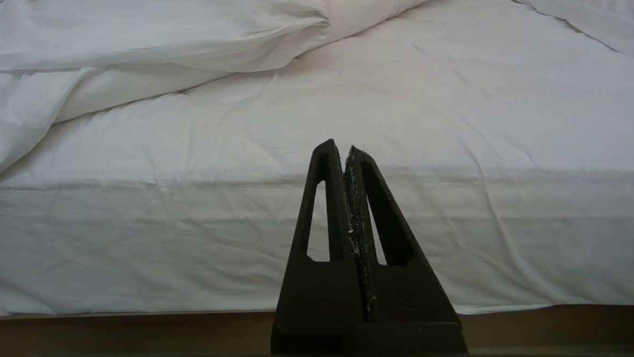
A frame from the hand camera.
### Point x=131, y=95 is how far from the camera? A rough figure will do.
44 centimeters

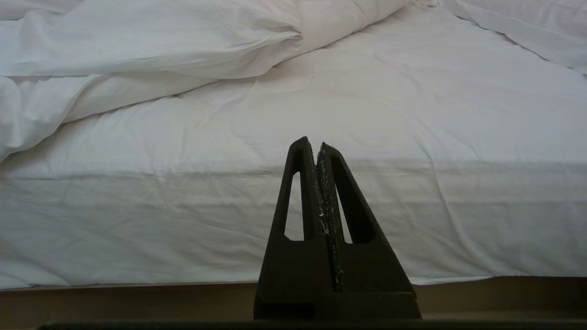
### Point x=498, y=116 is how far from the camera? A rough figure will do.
43 centimeters

